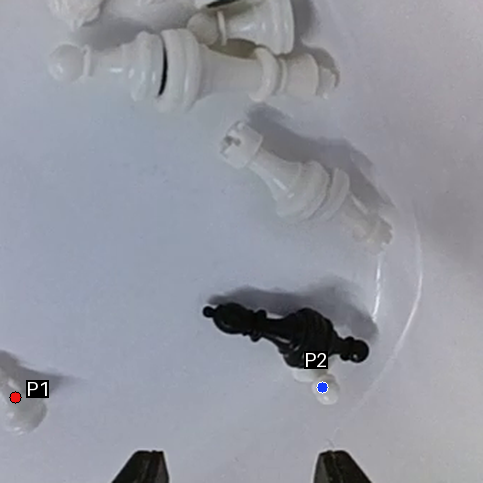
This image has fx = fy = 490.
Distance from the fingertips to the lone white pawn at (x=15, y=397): 9 cm.
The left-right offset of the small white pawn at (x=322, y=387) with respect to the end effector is 3 cm to the right.
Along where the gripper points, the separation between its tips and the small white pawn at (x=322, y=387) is 7 cm.
